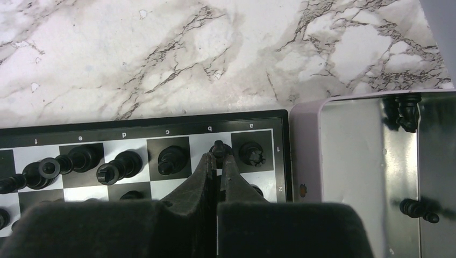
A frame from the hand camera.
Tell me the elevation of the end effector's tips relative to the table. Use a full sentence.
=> To bring its tips level with the table, the hand must descend 0.045 m.
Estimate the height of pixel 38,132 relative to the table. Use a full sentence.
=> Measured up from the table, pixel 38,132 is at 0.017 m.
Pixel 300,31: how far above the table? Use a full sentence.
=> Measured up from the table, pixel 300,31 is at 0.000 m.
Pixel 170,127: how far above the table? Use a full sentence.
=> Relative to the table, the height of pixel 170,127 is 0.017 m.
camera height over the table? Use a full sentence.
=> The lens's height over the table is 0.194 m.
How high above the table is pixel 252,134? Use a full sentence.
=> Relative to the table, the height of pixel 252,134 is 0.016 m.
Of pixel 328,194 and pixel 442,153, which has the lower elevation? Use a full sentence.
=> The one that's lower is pixel 328,194.
